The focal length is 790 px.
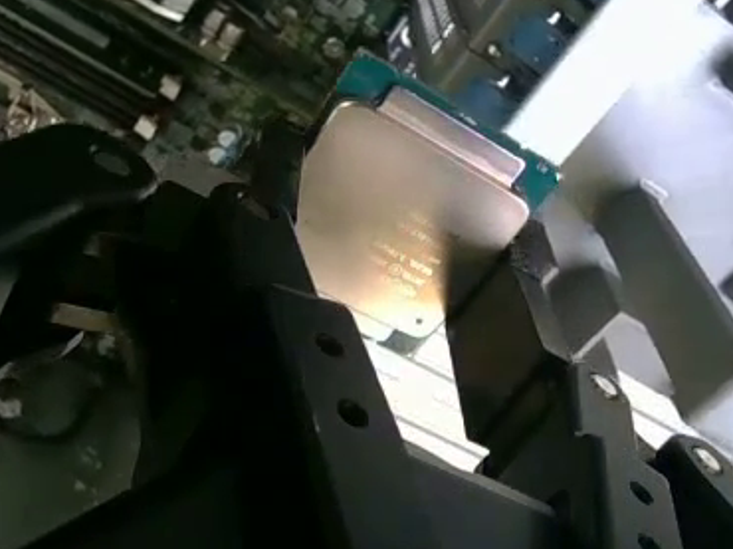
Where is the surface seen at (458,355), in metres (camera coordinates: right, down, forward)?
(0.018, 0.015, 0.151)

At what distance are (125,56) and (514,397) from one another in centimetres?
24.4

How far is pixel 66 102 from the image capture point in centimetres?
32.5

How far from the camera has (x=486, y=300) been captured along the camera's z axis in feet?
0.488

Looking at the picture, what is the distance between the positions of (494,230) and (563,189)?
0.779 ft

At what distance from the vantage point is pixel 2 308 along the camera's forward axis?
9.1cm

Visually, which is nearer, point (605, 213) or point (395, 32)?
point (395, 32)

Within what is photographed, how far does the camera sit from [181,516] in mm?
71

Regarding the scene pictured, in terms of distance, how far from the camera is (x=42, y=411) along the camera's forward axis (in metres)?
0.373

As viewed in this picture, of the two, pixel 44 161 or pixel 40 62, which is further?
pixel 40 62

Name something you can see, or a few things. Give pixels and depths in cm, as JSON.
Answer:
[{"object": "cpu", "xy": [405, 222], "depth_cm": 14.6}]

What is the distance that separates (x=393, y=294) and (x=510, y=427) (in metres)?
0.039

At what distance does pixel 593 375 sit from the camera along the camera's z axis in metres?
0.120

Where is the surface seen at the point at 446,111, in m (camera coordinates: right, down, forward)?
(0.014, -0.028, 0.135)

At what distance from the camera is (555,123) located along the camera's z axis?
17.2 centimetres

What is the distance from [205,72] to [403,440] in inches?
10.58

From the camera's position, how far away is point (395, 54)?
0.283m

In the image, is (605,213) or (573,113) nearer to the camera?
(573,113)
